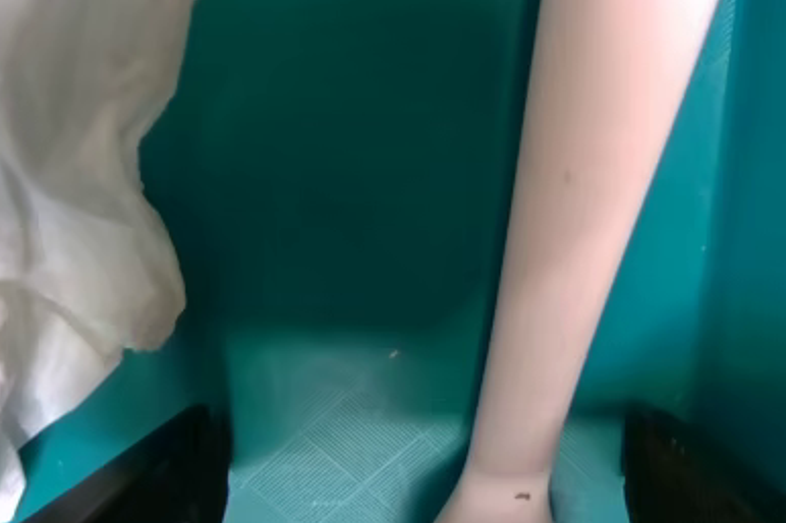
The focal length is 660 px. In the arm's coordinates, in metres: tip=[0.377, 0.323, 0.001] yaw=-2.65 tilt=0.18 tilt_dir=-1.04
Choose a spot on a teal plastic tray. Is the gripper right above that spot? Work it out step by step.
Teal plastic tray: pixel (328, 151)
Where the gripper would land: (422, 436)
Offset right in the image ~ -0.013 m
Offset up in the image ~ 0.042 m
Image right, in the arm's axes = (cos(yaw), sin(yaw)) = (cos(-2.65), sin(-2.65)) = (-0.882, -0.472)
Image up, in the arm's axes = (-sin(yaw), cos(yaw)) = (0.472, -0.882)
Move = offset right * image right + offset up * image up = -0.013 * (-0.882, -0.472) + 0.042 * (0.472, -0.882) = (0.031, -0.031) m
Target = tip + move = (0.377, 0.323) + (0.031, -0.031) = (0.408, 0.292) m
Distance to move = sqrt(0.031**2 + (-0.031)**2) = 0.044 m
Lined up (within 0.02 m)? 0.044 >= 0.02, so no
